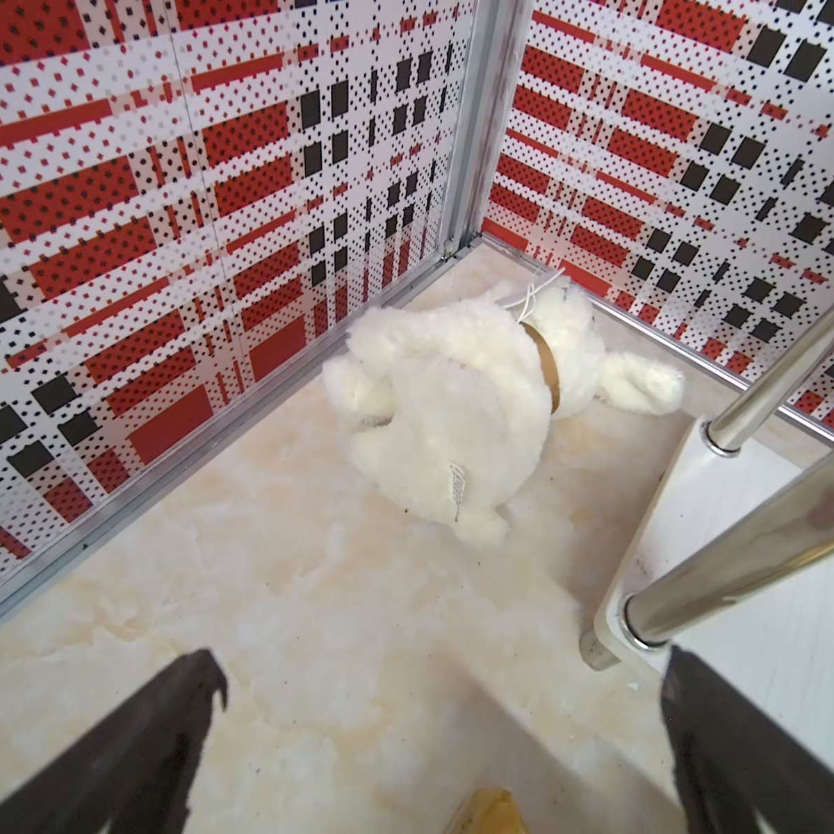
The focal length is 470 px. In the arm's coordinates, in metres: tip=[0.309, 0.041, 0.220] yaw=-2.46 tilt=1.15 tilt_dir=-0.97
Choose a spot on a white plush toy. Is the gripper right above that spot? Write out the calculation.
White plush toy: pixel (455, 380)
Where the gripper would land: (367, 764)
Offset right in the picture ≈ 0.032 m
Offset up in the picture ≈ 0.168 m
Picture right, in the arm's axes = (cos(yaw), sin(yaw)) = (cos(-2.46), sin(-2.46)) = (-0.777, -0.630)
Picture up, in the arm's axes = (-sin(yaw), cos(yaw)) = (0.630, -0.777)
Move = offset right × picture right + offset up × picture up = 0.032 × (-0.777, -0.630) + 0.168 × (0.630, -0.777) = (0.081, -0.151) m
Target = tip + move = (0.309, 0.041) + (0.081, -0.151) = (0.390, -0.110) m
Distance to move = √(0.081² + (-0.151)²) = 0.171 m
Lined up (within 0.02 m)? 0.171 ≥ 0.02, so no
